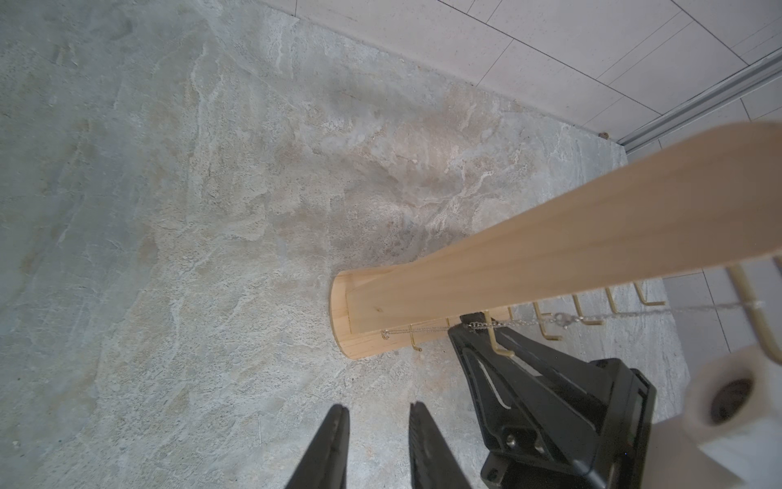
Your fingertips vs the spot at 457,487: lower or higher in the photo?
higher

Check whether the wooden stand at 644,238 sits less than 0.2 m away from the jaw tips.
yes

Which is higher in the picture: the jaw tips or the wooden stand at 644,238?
the wooden stand at 644,238

